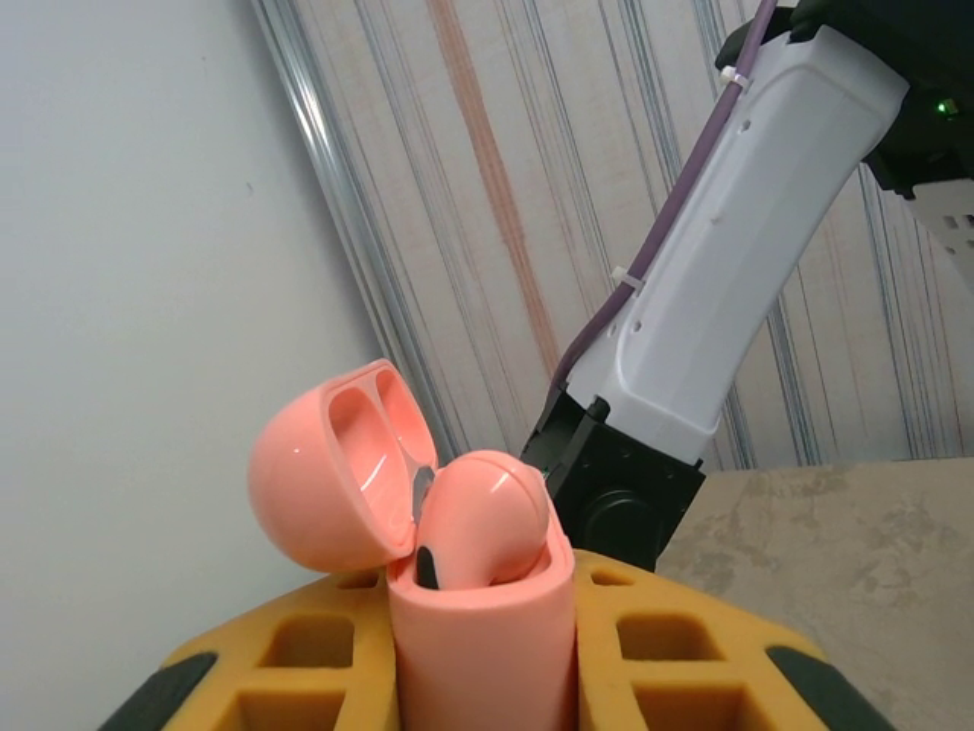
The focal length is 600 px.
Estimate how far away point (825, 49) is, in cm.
23.1
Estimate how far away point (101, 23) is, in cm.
70.5
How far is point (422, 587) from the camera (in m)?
0.064
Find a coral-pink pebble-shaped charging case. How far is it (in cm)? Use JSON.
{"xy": [487, 648], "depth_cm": 5.8}
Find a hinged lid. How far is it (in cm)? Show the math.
Pixel: (327, 488)
Opposite edges: (308, 392), (381, 566)
Span in pixels = sqrt((381 - 308)**2 + (566 - 392)**2) = 189 px
Real span ~ 2.0 cm
Depth = focal length * real span / span in pixels = 600 * 2.0 / 189 = 6.3 cm
